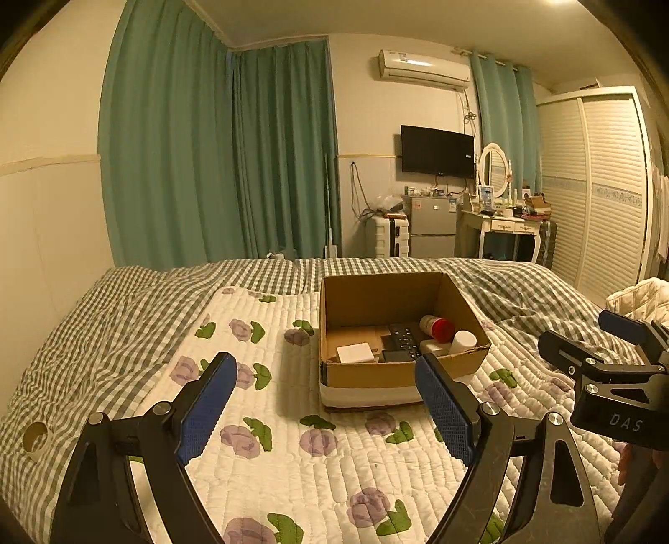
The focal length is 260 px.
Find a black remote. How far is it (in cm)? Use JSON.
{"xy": [403, 337], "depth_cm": 42.4}
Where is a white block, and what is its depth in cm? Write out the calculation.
Location: (355, 353)
Endpoints: (337, 355), (372, 352)
Apparent size = sqrt((372 - 337)^2 + (355 - 352)^2) = 35 px
Physical size: about 5.5 cm
Distance from the camera = focal length * physical size / apparent size = 260 * 5.5 / 35 = 40.9 cm
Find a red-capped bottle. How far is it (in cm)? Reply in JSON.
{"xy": [437, 326], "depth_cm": 37.9}
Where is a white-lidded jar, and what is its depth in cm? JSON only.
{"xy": [463, 341], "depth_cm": 29.5}
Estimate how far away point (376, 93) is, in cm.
183.1
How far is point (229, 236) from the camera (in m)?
2.03
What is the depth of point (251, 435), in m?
0.23
